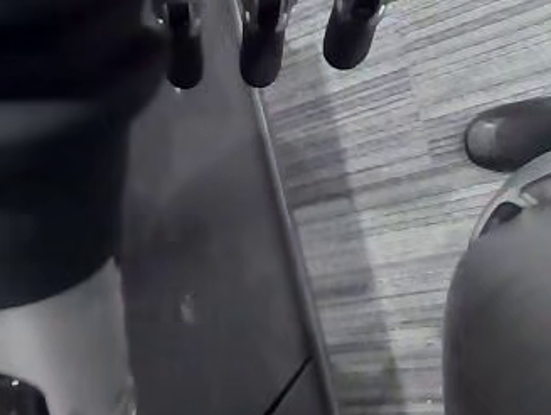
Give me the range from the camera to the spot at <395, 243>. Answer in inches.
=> 25.4 inches
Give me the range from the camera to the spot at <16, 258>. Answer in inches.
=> 2.3 inches
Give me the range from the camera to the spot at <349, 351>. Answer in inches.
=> 26.2 inches
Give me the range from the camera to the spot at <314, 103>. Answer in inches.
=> 26.5 inches
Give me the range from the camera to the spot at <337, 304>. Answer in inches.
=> 26.3 inches
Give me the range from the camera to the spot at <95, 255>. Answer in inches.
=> 2.7 inches
